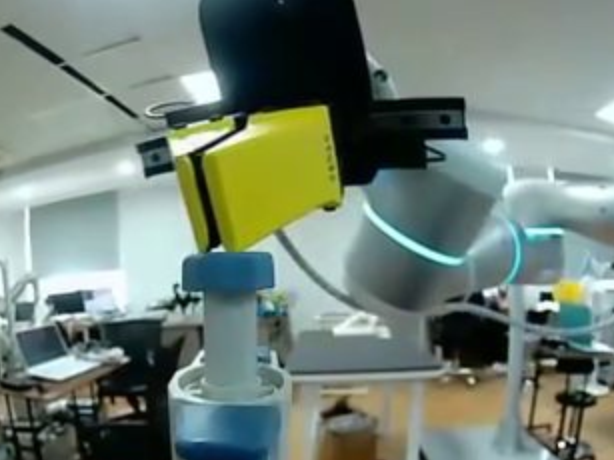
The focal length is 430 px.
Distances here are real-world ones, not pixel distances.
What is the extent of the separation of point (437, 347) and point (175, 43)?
402.5cm

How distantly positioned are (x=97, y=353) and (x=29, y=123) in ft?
6.846

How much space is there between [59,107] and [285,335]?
3.036m

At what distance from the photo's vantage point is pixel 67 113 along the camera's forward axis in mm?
2963

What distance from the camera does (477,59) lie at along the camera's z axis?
2.734 meters

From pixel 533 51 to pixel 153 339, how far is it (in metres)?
3.796

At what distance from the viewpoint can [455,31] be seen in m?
2.392

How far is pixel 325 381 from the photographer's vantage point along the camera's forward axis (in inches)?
66.87

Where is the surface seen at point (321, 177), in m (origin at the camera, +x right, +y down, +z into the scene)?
(0.004, -0.013, 0.101)

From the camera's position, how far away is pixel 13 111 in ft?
8.586

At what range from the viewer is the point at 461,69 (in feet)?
9.585

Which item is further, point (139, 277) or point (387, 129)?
point (139, 277)

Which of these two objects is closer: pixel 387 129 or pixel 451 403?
pixel 387 129

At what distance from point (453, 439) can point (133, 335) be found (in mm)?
2758

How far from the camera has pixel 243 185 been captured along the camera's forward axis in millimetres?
82

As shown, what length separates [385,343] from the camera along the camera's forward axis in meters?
2.331

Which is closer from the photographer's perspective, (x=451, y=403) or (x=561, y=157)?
(x=451, y=403)

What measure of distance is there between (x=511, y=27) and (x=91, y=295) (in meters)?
5.529

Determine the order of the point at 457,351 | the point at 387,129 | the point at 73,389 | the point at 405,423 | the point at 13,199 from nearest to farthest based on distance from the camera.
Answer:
the point at 387,129 < the point at 73,389 < the point at 405,423 < the point at 457,351 < the point at 13,199

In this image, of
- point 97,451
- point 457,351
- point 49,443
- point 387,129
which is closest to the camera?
point 387,129

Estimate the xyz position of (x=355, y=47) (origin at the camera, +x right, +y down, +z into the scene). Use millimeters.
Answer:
(23, -80, 172)

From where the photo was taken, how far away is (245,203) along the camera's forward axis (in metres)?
0.082

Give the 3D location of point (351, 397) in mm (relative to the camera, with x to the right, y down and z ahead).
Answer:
(428, 1469, 3596)
